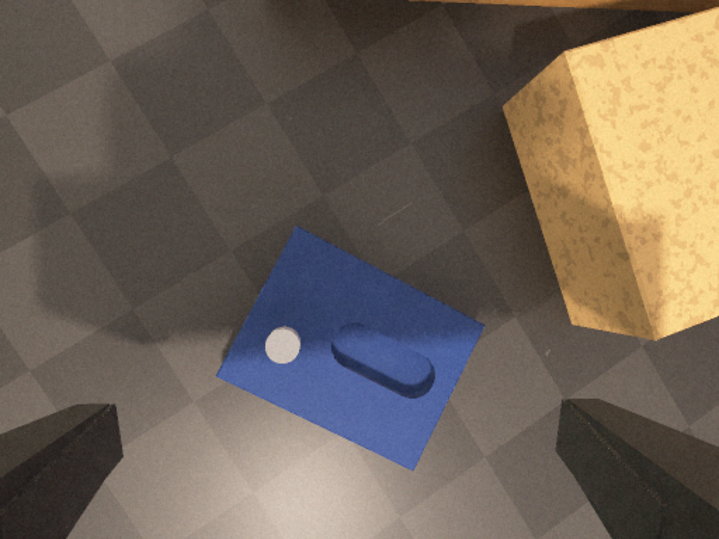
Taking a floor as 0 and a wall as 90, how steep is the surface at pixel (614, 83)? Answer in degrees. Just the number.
0
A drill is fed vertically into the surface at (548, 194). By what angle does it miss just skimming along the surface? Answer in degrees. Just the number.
0
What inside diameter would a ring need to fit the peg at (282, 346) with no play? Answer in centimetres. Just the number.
1
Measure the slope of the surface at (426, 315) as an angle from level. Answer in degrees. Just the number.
0
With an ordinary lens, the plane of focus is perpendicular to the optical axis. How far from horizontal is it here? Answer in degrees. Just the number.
7
